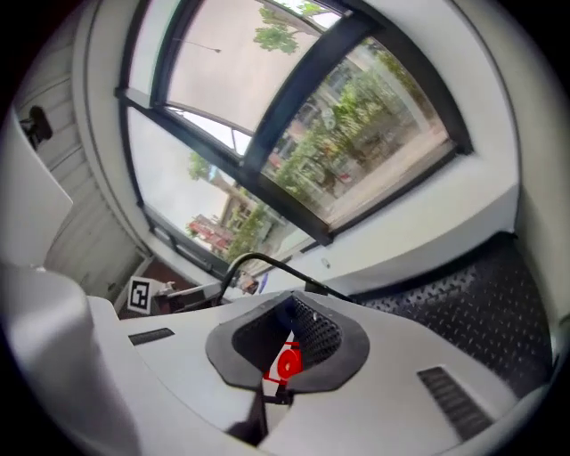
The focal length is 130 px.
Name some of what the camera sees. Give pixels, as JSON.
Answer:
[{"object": "red cap", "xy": [286, 362]}]

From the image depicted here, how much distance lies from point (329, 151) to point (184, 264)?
3077 millimetres

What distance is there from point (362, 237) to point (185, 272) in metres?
3.037

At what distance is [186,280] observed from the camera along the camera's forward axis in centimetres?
286.3

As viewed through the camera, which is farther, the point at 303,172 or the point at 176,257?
the point at 176,257

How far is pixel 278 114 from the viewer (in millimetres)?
454

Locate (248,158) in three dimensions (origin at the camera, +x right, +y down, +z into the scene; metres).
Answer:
(-0.219, -0.353, 0.611)

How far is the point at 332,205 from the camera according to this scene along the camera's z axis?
0.797 metres

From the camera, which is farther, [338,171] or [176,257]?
[176,257]

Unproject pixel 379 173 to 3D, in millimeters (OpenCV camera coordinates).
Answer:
(455, -289, 589)

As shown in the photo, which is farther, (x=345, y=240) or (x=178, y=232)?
(x=178, y=232)

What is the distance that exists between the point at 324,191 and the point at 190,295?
75.3 centimetres

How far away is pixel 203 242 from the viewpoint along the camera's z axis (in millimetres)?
1817

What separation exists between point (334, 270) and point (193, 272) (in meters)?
2.815

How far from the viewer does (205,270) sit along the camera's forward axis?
7.978 feet

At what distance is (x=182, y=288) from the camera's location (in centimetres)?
271.7

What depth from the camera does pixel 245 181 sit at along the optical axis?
2.211 feet

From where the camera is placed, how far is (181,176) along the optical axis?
39.28 inches
